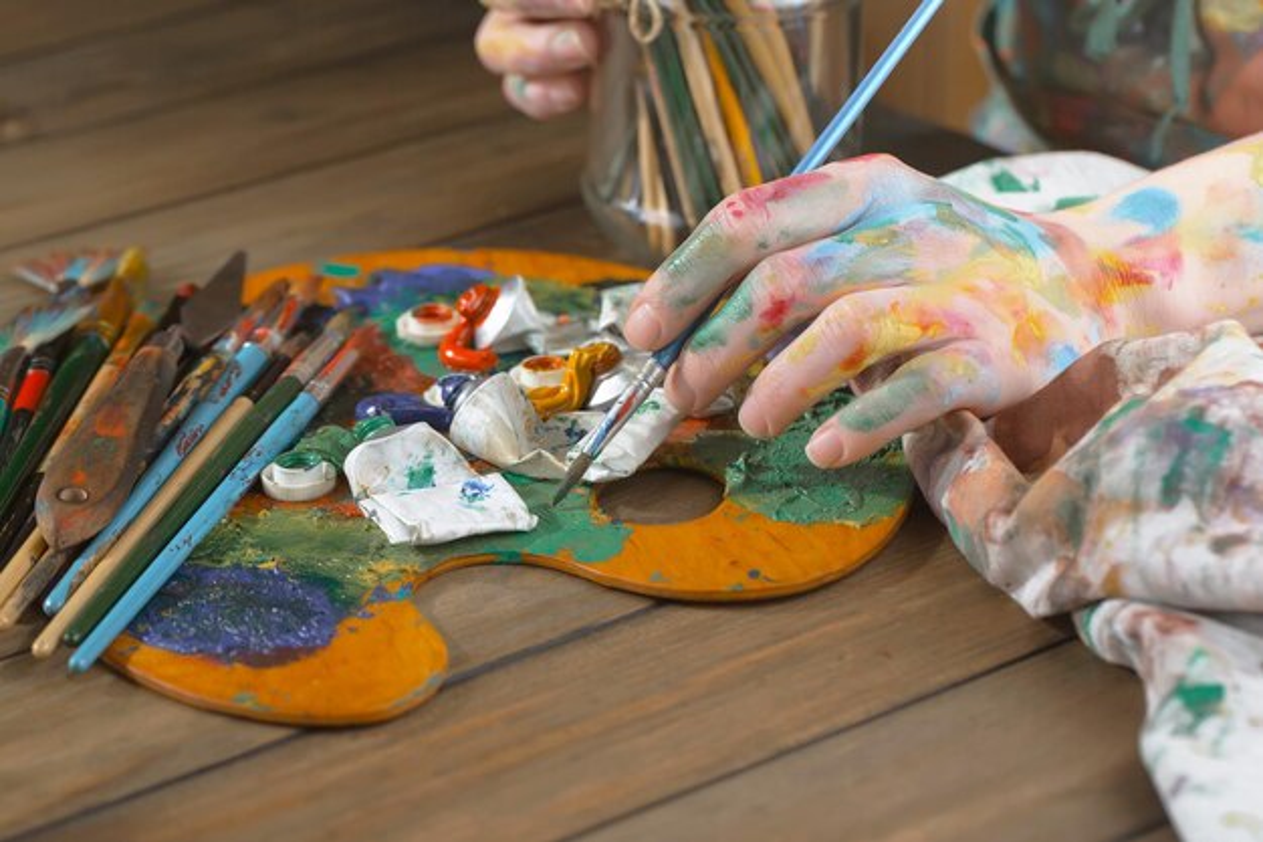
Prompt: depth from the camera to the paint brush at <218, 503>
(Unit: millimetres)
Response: 977

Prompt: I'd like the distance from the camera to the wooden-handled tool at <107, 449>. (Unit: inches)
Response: 38.5

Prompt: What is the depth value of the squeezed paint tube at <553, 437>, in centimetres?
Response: 102.6

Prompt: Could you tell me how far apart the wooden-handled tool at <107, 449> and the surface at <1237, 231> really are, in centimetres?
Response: 39.8

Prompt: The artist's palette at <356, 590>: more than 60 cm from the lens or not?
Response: yep

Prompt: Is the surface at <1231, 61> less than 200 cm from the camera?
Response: yep

